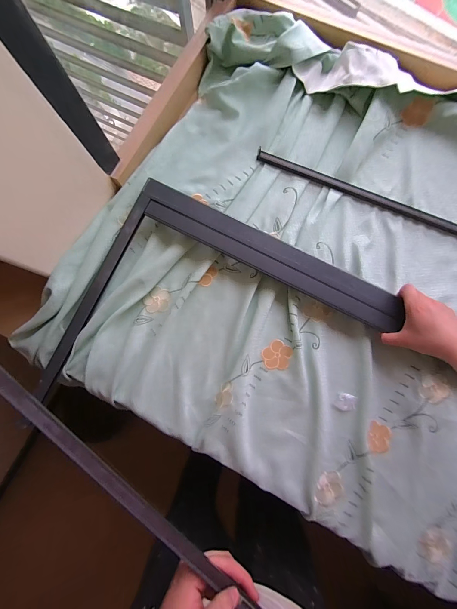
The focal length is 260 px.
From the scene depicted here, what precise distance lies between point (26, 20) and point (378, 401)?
2.582 feet

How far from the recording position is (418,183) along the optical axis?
0.57 m

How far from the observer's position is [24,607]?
1203mm

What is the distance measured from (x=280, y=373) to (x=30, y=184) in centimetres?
54.7

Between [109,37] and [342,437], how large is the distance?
134.5cm

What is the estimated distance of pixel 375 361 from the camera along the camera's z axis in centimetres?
51.6

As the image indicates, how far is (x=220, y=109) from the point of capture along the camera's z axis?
60.1cm

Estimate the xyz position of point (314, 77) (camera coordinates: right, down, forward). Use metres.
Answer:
(0.211, -0.556, 0.625)

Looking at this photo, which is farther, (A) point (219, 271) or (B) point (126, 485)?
(A) point (219, 271)

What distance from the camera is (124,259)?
55.5 cm

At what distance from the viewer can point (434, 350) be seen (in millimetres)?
416

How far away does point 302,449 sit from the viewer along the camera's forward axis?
0.50 m

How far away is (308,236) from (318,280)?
11.5 centimetres

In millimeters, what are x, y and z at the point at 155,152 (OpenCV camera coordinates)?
(-167, -345, 580)

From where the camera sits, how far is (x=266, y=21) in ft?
1.91

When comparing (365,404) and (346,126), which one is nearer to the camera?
(365,404)

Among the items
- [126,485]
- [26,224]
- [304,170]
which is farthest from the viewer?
[304,170]

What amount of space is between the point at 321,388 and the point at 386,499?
9.09 inches

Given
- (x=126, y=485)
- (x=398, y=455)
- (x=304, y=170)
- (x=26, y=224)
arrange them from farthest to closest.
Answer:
(x=304, y=170), (x=398, y=455), (x=26, y=224), (x=126, y=485)

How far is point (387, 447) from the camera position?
49.8 cm

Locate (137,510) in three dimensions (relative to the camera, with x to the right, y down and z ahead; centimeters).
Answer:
(-10.3, 23.4, 29.0)

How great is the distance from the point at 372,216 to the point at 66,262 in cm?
65.8

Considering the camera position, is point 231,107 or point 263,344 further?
point 231,107
